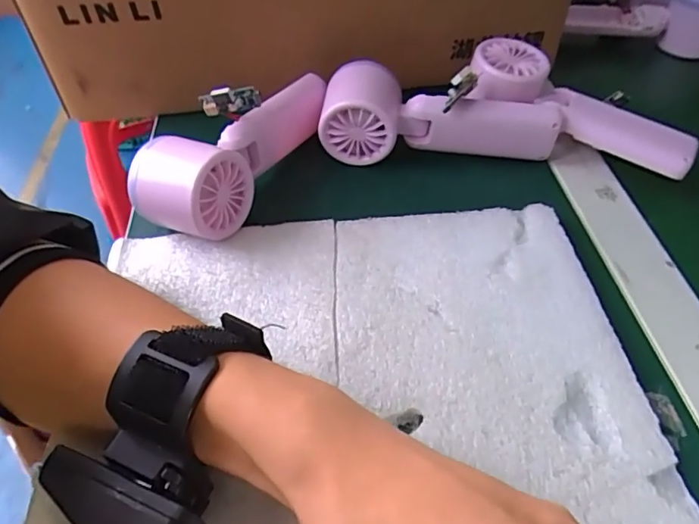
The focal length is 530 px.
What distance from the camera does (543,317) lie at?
283 mm

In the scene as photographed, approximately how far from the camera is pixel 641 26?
50.0cm

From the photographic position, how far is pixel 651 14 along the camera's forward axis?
0.503 metres

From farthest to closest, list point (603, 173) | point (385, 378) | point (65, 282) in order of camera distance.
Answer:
point (603, 173) > point (385, 378) > point (65, 282)

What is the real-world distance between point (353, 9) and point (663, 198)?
0.807ft

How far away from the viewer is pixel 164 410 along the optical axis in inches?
7.32

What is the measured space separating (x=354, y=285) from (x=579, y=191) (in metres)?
0.184

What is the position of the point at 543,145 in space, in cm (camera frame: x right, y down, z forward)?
(14.1, -8.4, 38.1)

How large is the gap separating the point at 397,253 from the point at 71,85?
293 mm

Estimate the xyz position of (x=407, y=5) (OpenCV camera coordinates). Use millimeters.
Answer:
(36, -161, 330)

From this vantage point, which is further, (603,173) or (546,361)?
(603,173)

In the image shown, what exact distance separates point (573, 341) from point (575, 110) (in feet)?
0.604

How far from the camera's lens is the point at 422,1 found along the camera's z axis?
32.5cm

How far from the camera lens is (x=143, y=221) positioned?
335 mm

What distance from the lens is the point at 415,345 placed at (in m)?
0.274

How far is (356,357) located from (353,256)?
0.223ft

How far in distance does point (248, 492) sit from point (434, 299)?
5.40 inches

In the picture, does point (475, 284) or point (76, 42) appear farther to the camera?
point (76, 42)

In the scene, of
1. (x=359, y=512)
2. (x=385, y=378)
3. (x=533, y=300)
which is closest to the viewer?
(x=359, y=512)

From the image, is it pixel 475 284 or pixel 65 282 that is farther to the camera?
pixel 475 284

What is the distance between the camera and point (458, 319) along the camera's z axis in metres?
0.284

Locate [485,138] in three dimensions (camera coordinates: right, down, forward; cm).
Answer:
(9.8, -8.9, 37.9)

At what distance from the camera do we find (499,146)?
1.257 feet
